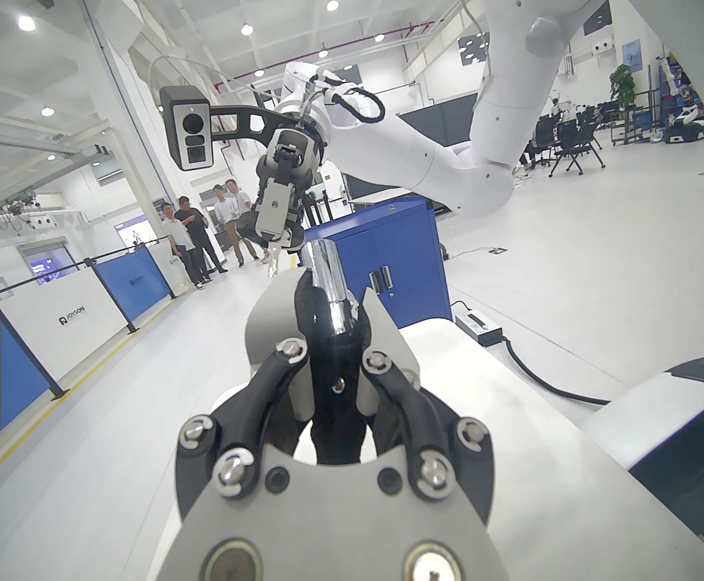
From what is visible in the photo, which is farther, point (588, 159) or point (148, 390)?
point (588, 159)

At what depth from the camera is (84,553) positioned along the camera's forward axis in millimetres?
952

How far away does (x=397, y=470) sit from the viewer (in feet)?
0.20

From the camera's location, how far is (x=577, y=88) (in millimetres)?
4741

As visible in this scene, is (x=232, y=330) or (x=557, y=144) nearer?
(x=232, y=330)

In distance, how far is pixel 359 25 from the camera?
520.8cm

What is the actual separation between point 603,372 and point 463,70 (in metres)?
6.94

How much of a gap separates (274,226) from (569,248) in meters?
2.75

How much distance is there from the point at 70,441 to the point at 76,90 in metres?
5.09

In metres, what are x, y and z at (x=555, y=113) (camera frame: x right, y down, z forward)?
(4.134, -3.436, 4.626)

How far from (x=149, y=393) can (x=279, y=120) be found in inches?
97.53

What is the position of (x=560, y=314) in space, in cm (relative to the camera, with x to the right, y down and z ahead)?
(128.7, 11.3, 145.7)

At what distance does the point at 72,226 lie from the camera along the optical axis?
185.82 inches

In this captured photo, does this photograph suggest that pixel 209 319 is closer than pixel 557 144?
Yes

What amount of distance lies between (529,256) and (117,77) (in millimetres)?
5806

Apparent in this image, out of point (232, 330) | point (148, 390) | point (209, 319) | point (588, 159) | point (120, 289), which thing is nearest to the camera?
point (148, 390)

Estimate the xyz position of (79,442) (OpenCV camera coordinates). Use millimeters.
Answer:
(-1809, 1031, 1699)

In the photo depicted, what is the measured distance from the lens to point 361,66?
6036 millimetres

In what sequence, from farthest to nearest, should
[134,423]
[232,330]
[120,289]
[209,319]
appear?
[120,289] → [209,319] → [232,330] → [134,423]

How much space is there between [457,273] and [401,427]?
8.401 feet

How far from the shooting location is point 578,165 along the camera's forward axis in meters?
4.26

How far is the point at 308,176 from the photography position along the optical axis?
9.35 inches

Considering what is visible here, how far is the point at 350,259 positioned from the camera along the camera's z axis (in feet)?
3.78
